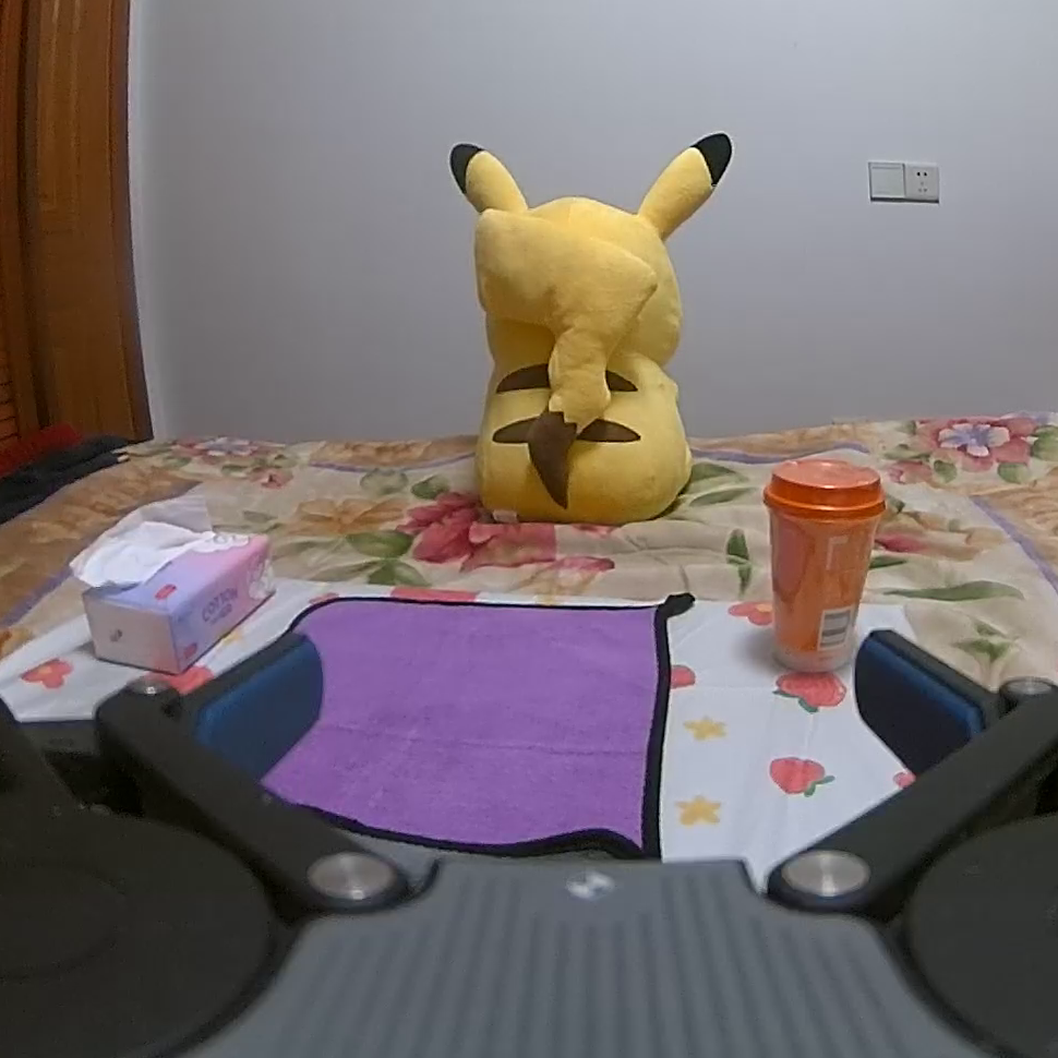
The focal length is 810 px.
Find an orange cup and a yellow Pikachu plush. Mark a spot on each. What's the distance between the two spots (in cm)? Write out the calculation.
Orange cup: pixel (828, 504), depth ≈ 49.8 cm
Yellow Pikachu plush: pixel (579, 292), depth ≈ 80.8 cm
Difference across the image ≈ 25.3 cm
Depth difference = 80.8 - 49.8 = 31.0 cm
Total distance = √(difference across the image² + depth difference²) = √(25.3² + 31.0²) = 40.0 cm
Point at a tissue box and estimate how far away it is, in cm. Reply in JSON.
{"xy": [161, 622], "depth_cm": 51.3}
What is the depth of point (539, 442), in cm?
83.3
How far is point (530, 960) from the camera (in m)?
0.05
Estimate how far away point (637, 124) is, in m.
1.75
